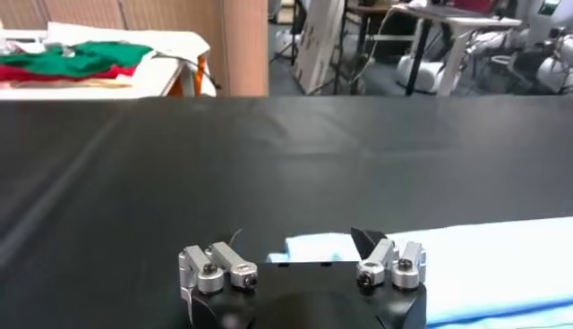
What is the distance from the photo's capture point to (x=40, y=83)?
56.6cm

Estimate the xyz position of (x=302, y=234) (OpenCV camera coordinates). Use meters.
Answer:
(0.014, 0.068, 0.287)

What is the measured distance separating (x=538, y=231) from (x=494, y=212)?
40 millimetres

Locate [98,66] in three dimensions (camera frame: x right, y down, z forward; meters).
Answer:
(-0.380, -0.198, 0.585)

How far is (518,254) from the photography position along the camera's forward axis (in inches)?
10.10

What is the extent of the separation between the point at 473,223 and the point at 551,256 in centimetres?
6.3

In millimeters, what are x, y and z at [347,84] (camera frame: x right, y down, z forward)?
(549, -742, 2698)

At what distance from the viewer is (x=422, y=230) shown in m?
0.293

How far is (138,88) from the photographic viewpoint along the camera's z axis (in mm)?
585

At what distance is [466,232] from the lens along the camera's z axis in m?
0.283

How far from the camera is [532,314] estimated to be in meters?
0.218

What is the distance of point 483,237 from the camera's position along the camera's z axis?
274 millimetres

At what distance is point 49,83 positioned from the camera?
1.856 feet

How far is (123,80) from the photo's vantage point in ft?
1.908
